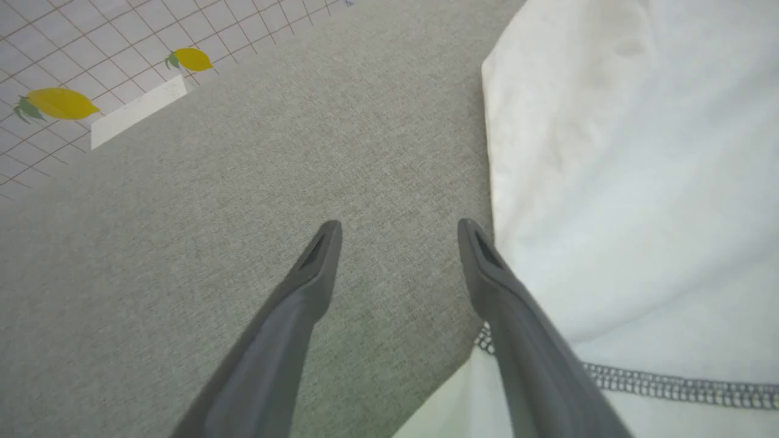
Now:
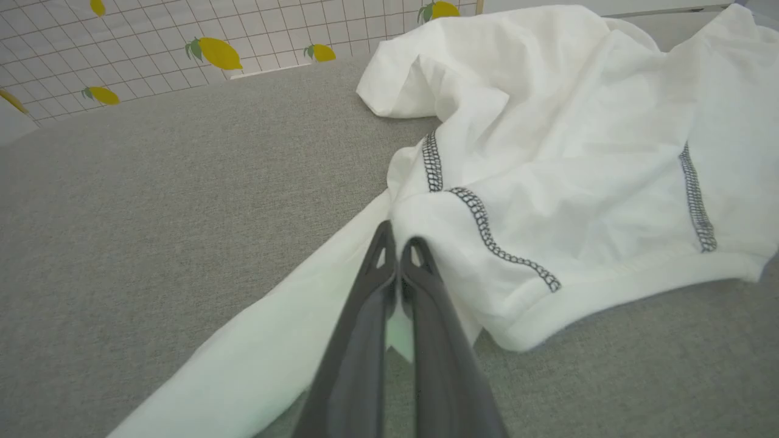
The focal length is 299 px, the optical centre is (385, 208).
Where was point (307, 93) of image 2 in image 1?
[143, 191]
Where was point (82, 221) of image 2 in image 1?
out of view
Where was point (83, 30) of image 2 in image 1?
out of view
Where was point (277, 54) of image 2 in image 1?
[134, 78]
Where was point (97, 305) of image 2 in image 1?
out of view
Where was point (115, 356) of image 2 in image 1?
out of view
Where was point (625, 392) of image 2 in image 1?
out of view
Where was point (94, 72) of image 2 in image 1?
out of view
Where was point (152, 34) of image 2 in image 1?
out of view
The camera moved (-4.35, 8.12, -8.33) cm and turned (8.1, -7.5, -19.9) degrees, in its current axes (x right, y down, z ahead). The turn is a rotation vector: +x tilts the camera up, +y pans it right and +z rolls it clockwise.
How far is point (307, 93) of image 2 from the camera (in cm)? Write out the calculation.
In image 1: (143, 191)
Lens distortion: small
Without the rotation = (143, 191) rotated by (-8.1, 7.5, 19.9) degrees = (215, 165)
Disparity in x = 215 − 307 = -92 px
Pixels from centre = 215 − 385 = -170 px
Depth = (focal length × move right − pixels from centre × move ahead) ÷ disparity = (299 × (-4.35) − (-170) × (-8.33)) ÷ (-92) = (-1300.65 − 1416.1) ÷ (-92) = -2716.75 ÷ (-92) = 29.5 cm
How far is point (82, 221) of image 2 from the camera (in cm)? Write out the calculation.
In image 1: out of view, so can't triangulate
Depth by eye ≈ 20.6 cm
